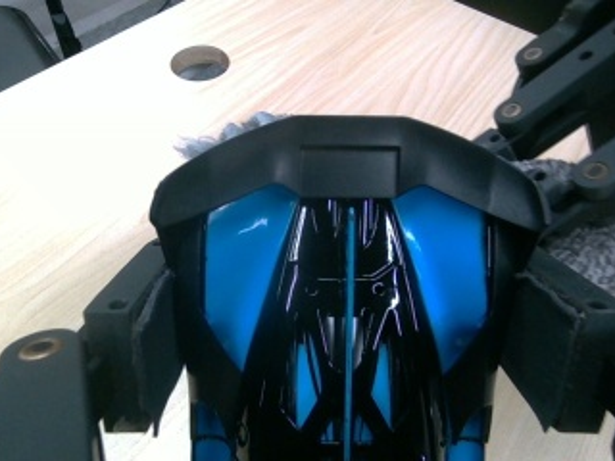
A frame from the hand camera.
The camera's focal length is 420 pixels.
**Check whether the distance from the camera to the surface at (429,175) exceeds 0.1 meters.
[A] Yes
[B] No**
[B] No

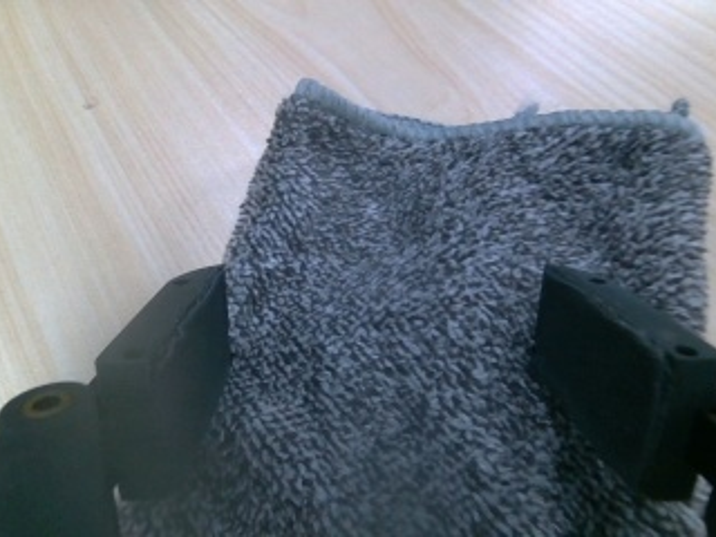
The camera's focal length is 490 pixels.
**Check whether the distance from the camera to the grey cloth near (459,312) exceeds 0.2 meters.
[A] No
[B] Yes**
[A] No

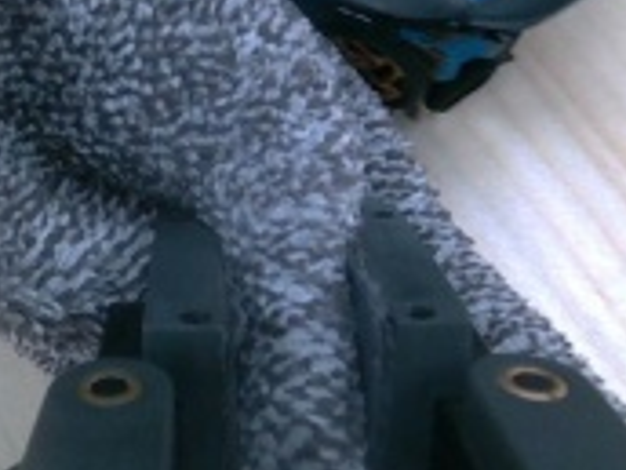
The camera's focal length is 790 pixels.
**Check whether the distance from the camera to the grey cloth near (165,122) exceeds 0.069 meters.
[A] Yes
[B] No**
[A] Yes

